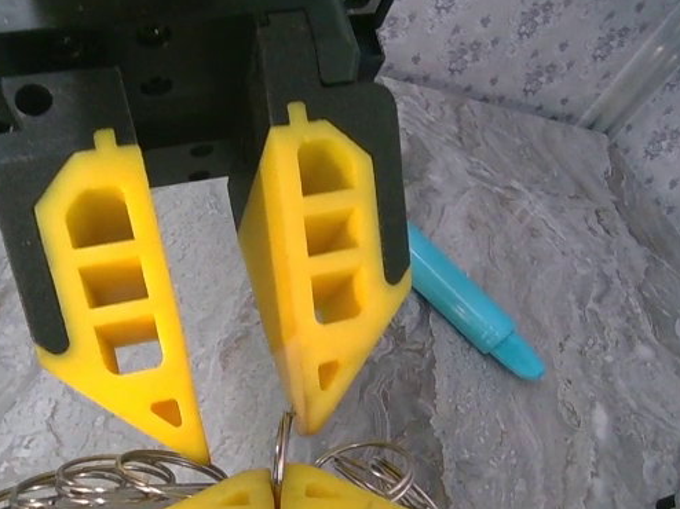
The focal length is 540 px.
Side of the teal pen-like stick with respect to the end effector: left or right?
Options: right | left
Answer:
right
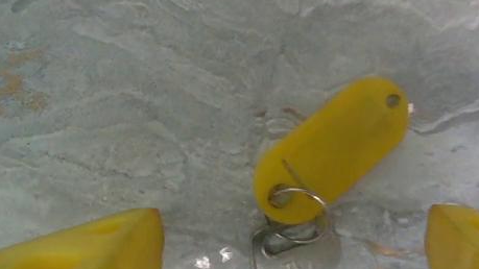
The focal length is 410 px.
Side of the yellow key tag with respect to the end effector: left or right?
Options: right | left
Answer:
right
